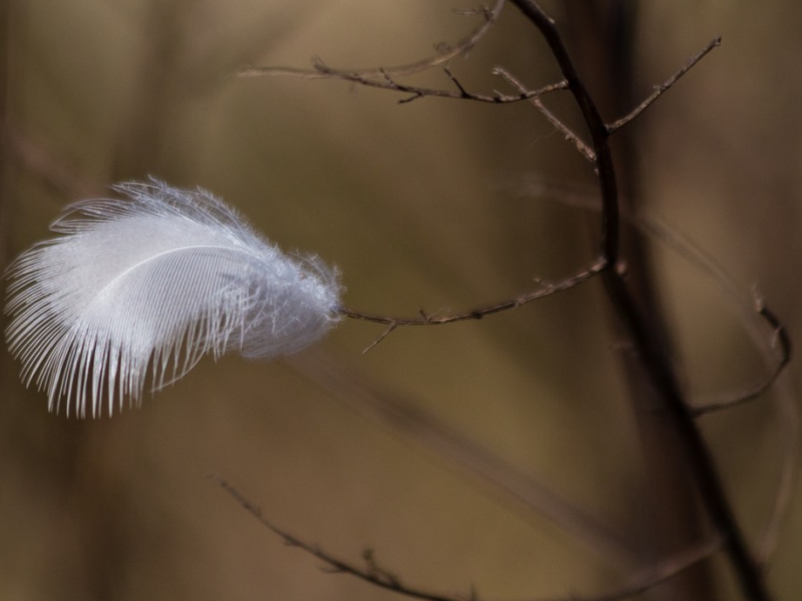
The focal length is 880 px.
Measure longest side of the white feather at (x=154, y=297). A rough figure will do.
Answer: 3 cm.
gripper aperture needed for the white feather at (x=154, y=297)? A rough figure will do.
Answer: 2 cm.
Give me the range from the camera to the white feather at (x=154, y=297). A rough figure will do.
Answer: 9 cm.
